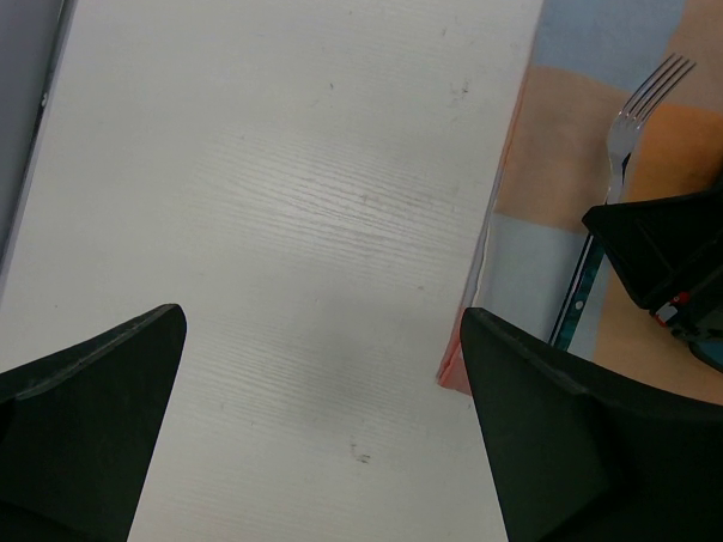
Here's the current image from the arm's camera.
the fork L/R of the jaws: right
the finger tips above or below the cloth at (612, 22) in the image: below
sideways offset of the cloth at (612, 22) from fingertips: right by 197 millimetres
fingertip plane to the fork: 210 millimetres
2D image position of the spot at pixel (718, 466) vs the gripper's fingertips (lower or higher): lower
